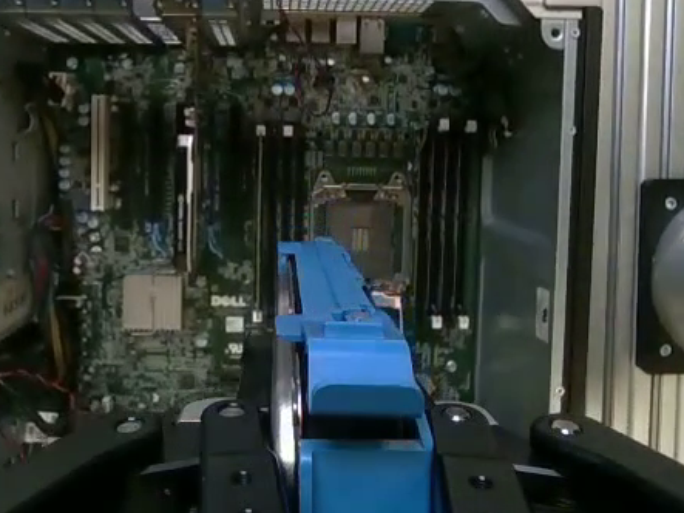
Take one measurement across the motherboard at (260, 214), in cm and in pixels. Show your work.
Physical size ≈ 30.9 cm
Endpoints: (73, 221), (477, 207)
Apparent size = √((477 − 73)² + (221 − 207)²) = 404 px
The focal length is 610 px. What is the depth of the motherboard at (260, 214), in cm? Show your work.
Distance = focal length × physical size ÷ apparent size = 610 × 30.9 ÷ 404 = 46.7 cm
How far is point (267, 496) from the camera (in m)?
0.079
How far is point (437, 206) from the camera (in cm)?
46.4
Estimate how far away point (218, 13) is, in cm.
34.8
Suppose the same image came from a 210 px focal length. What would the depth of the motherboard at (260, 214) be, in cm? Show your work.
Distance = focal length × physical size ÷ apparent size = 210 × 30.9 ÷ 404 = 16.1 cm
